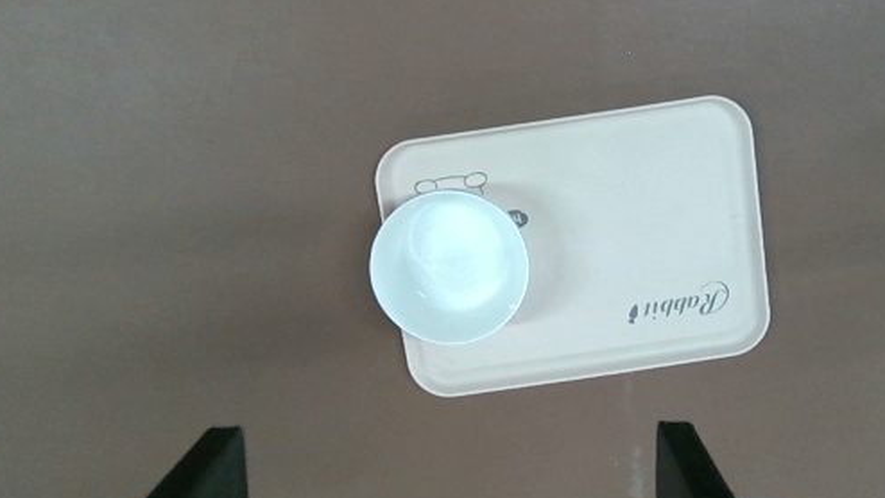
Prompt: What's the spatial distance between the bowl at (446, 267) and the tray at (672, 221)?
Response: 189 millimeters

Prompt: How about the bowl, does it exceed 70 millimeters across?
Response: yes

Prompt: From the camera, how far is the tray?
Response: 572 millimeters

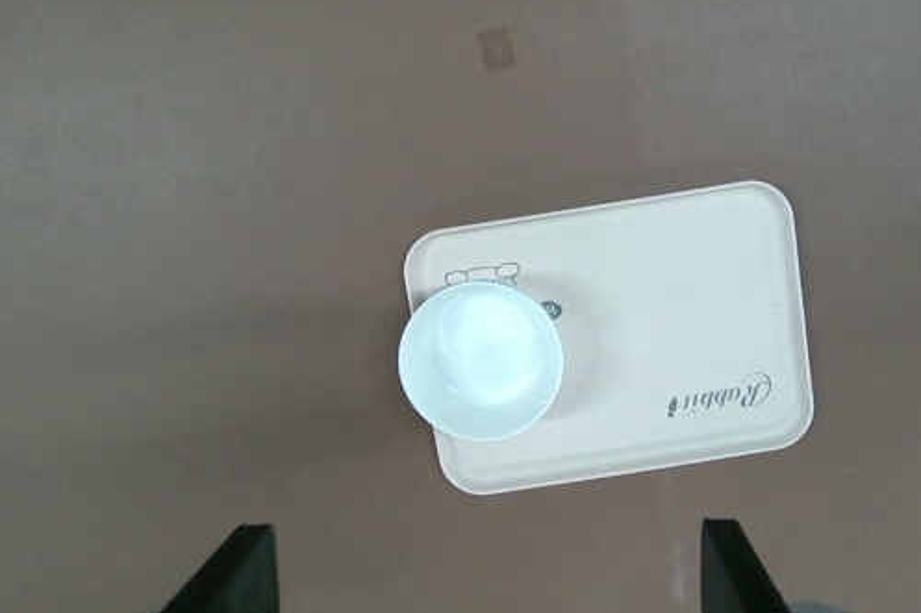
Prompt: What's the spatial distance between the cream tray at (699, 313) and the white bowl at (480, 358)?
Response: 177 millimeters

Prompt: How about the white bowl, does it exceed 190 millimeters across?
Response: no

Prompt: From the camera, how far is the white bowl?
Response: 561 millimeters

